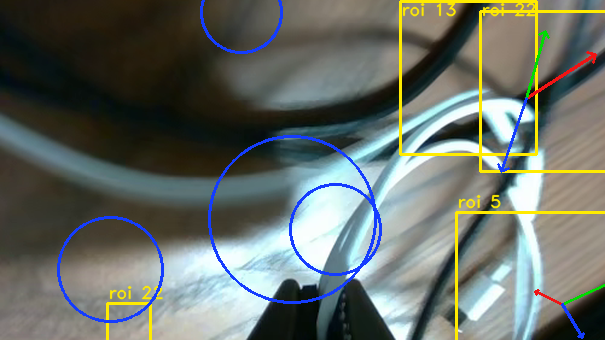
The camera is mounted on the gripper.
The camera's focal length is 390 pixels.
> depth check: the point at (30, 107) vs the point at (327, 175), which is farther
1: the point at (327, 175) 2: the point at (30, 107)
1: the point at (327, 175)
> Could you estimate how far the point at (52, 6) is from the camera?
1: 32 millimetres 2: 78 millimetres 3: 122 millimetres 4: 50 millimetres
2: 78 millimetres
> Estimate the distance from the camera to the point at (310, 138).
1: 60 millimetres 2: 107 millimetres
2: 107 millimetres
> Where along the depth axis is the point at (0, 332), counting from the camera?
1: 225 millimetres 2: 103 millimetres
2: 103 millimetres
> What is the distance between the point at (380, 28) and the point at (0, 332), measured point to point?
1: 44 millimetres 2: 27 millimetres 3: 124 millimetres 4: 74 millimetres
3: 124 millimetres
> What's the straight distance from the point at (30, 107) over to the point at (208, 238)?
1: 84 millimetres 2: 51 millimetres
2: 51 millimetres
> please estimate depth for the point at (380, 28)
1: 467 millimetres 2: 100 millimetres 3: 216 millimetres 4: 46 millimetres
2: 100 millimetres
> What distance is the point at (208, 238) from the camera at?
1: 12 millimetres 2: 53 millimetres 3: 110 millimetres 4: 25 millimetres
3: 110 millimetres
